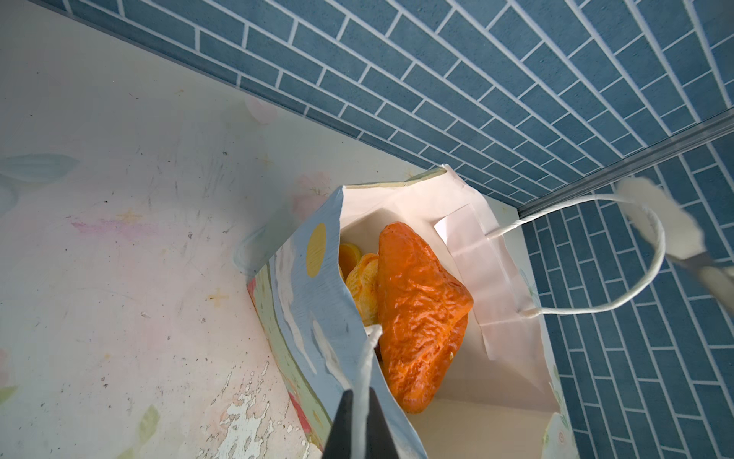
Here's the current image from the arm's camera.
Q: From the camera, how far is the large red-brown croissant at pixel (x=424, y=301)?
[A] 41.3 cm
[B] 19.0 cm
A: B
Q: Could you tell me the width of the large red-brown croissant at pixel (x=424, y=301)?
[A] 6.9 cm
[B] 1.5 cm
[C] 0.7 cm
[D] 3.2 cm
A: A
